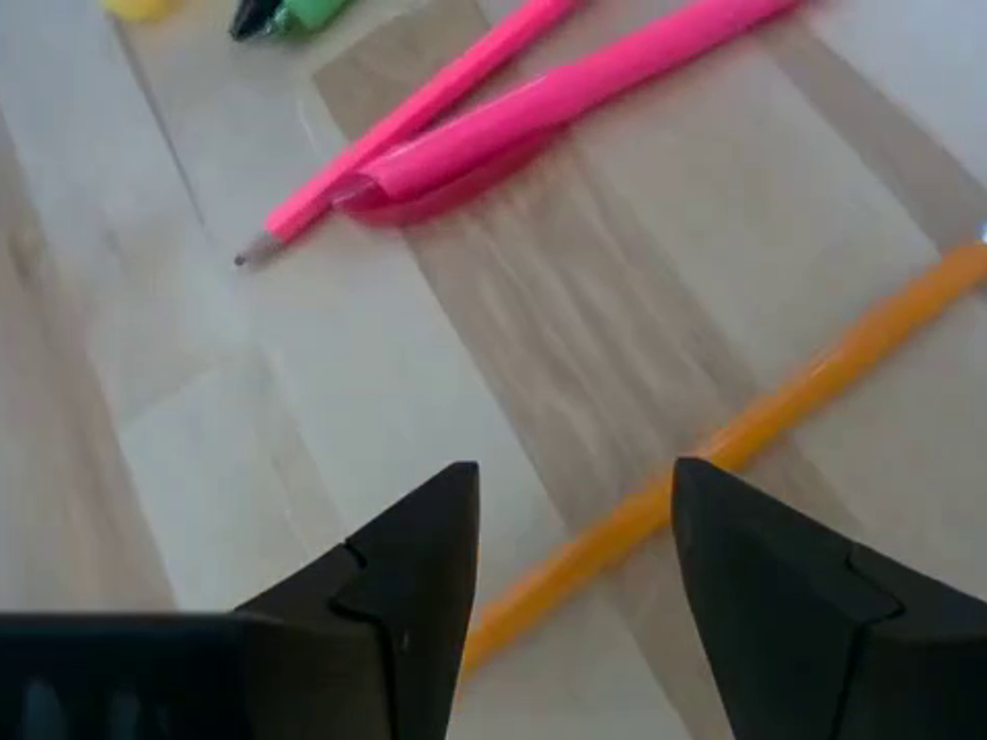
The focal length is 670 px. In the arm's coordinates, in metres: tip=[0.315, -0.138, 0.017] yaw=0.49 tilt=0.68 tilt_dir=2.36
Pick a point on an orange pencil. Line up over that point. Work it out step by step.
Orange pencil: pixel (784, 391)
Where the gripper would land: (599, 507)
Offset right in the image ≈ 0.037 m
Offset up in the image ≈ 0.021 m
Image right, in the arm's axes = (cos(yaw), sin(yaw)) = (cos(0.49), sin(0.49)) = (0.882, 0.471)
Image up, in the arm's axes = (-sin(yaw), cos(yaw)) = (-0.471, 0.882)
Move = offset right * image right + offset up * image up = 0.037 * (0.882, 0.471) + 0.021 * (-0.471, 0.882) = (0.023, 0.036) m
Target = tip + move = (0.315, -0.138) + (0.023, 0.036) = (0.338, -0.102) m
Distance to move = sqrt(0.023^2 + 0.036^2) = 0.043 m
Lined up before the move (within 0.02 m)? 0.043 >= 0.02, so no
